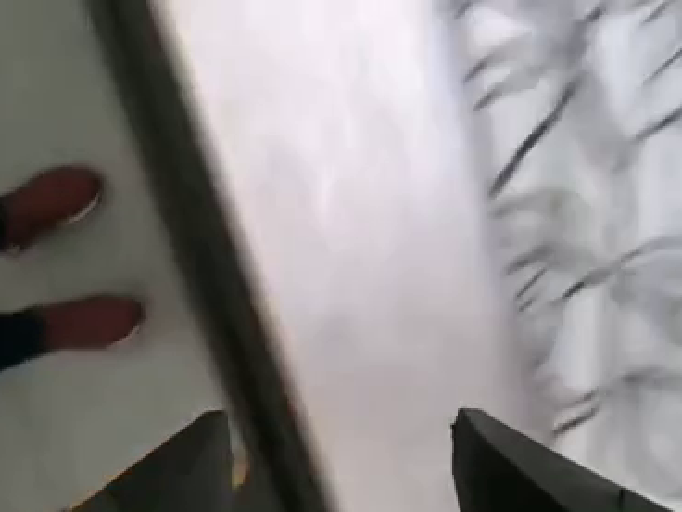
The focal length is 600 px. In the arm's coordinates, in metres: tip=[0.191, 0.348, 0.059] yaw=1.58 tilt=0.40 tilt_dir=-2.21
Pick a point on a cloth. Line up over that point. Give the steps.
Cloth: pixel (673, 110)
Going straight down, the gripper lands at: (384, 386)
Gap right in the image ~ 0.063 m
Gap up in the image ~ 0.066 m
Image right, in the arm's axes = (cos(yaw), sin(yaw)) = (cos(1.58), sin(1.58)) = (-0.009, 1.000)
Image up, in the arm's axes = (-sin(yaw), cos(yaw)) = (-1.000, -0.009)
Move = gap right * image right + gap up * image up = 0.063 * (-0.009, 1.000) + 0.066 * (-1.000, -0.009) = (-0.067, 0.062) m
Goal = tip + move = (0.191, 0.348) + (-0.067, 0.062) = (0.124, 0.410) m
Distance to move = sqrt((-0.067)**2 + 0.062**2) = 0.091 m
Lined up already (within 0.02 m)? 0.091 >= 0.02, so no
